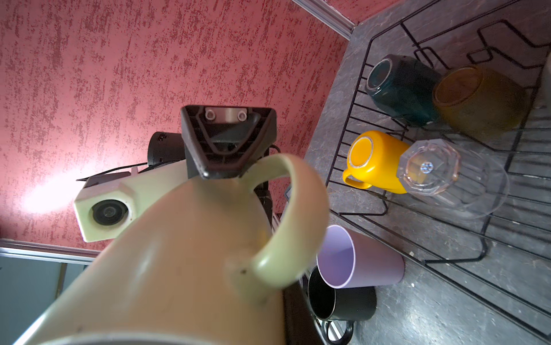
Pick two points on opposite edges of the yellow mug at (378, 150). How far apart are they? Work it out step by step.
Physical size ~ 8.0 cm
Endpoints: (374, 185), (381, 132)
Size in the image = sqrt((381 - 374)**2 + (185 - 132)**2) = 53 px
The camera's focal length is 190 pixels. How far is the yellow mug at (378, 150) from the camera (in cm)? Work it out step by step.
Distance = focal length * physical size / size in the image = 190 * 8.0 / 53 = 28.7 cm
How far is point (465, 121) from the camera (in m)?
0.239
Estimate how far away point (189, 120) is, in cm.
11.6
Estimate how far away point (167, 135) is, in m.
0.221
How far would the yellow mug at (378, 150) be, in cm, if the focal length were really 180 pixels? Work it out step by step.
Distance = focal length * physical size / size in the image = 180 * 8.0 / 53 = 27.2 cm
